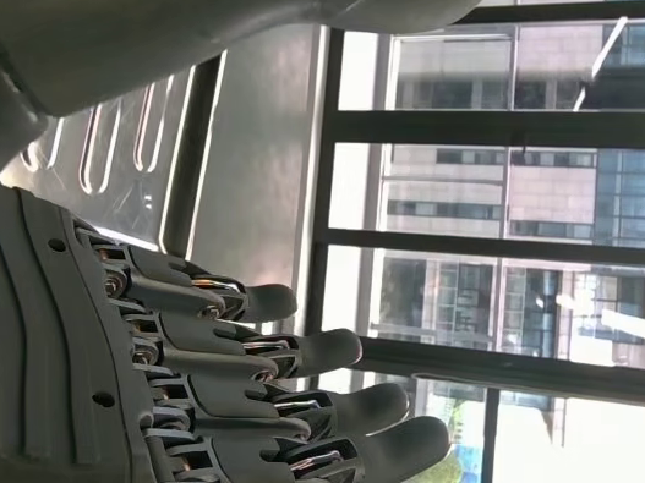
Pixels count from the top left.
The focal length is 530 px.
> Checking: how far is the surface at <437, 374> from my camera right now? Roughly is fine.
Roughly 94 in
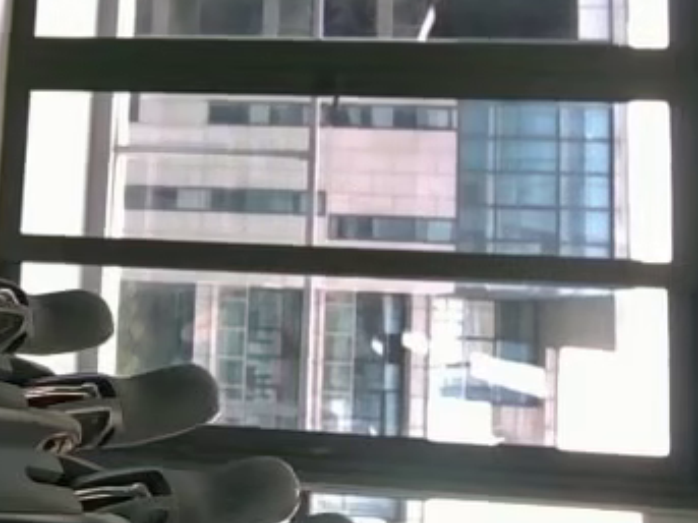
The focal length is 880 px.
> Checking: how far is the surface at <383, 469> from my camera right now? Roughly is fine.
Roughly 95 in
